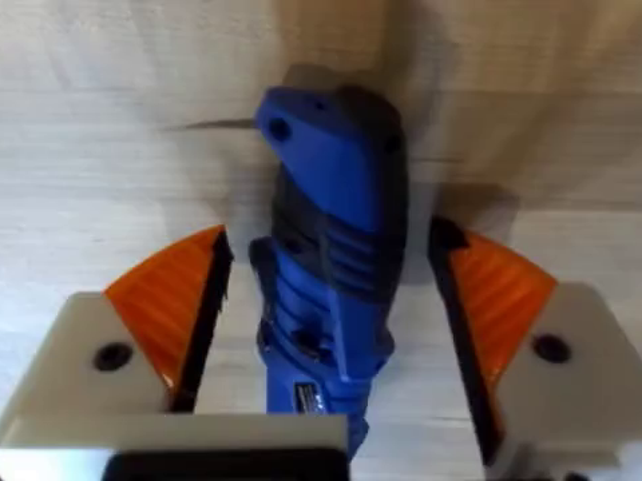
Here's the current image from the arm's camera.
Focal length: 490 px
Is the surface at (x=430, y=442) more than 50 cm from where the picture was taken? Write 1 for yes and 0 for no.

0

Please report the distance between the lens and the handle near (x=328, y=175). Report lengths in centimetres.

I'd say 17.8 cm.

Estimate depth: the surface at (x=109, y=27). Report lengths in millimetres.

The surface at (x=109, y=27) sits about 168 mm away.

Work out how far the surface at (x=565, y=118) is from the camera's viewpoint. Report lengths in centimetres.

Its depth is about 17.9 cm.

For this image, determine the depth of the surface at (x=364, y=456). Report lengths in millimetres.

Around 304 mm.

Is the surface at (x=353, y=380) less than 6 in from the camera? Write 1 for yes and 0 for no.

0

